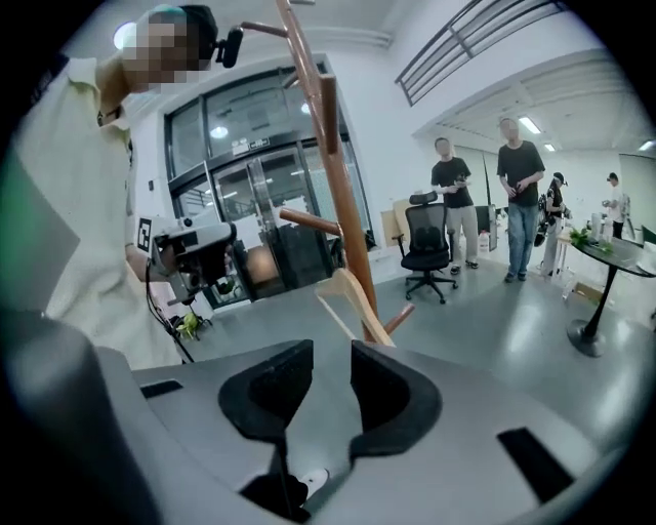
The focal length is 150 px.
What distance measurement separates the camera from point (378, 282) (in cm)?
239.2

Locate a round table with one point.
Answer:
[615, 256]

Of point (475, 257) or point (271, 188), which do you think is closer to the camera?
point (475, 257)

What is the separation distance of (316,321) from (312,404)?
1046 mm

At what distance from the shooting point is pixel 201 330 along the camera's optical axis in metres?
2.172

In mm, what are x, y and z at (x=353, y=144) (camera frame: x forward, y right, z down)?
(2466, 391, -2218)

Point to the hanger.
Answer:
(353, 298)

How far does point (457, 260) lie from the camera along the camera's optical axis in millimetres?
2066

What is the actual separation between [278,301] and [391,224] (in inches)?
98.41

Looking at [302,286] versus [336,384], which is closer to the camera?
[336,384]

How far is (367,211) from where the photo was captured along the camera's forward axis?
2.933 meters

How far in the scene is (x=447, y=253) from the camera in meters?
1.582

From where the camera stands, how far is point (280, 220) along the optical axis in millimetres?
2709

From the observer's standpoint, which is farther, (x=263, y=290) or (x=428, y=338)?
(x=263, y=290)

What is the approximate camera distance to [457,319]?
1.227 metres

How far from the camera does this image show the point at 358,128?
7.305 feet

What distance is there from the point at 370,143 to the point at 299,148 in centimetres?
127.1

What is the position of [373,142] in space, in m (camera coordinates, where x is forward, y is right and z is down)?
(2.329, 0.745, -2.178)

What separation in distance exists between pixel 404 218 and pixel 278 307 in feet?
8.820
